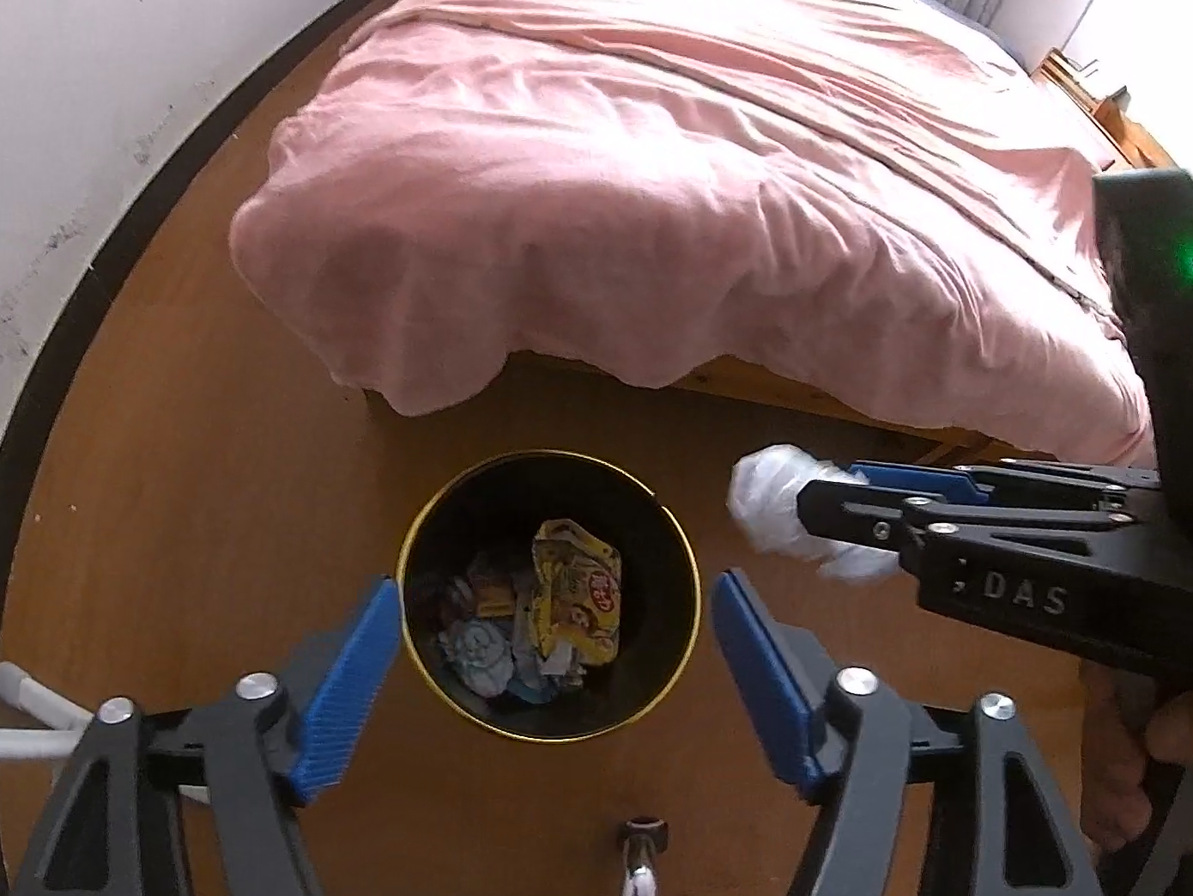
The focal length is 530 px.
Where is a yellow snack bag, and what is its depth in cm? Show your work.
Pixel: (575, 606)
Edge pixels: (574, 646), (578, 524)
Size in pixels = √((578 - 574)² + (646 - 524)²) = 122 px
Real size ≈ 12.7 cm
Depth = focal length × real size / size in pixels = 530 × 12.7 / 122 = 55.2 cm
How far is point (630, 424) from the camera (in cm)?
76.7
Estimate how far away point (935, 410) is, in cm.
50.4
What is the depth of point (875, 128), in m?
0.63
